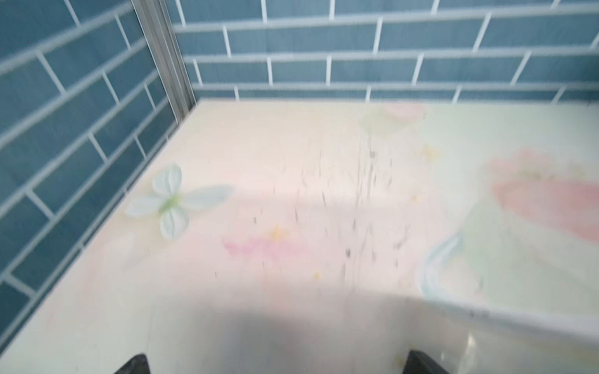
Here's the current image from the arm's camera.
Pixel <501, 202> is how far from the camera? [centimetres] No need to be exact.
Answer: 26cm
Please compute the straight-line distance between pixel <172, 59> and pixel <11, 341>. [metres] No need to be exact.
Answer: 0.40m
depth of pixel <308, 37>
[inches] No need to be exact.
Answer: 15in
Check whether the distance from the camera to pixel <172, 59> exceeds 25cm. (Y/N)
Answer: Y
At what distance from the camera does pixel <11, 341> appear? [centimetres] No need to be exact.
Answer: 22cm
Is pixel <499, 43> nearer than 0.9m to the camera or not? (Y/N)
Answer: Y
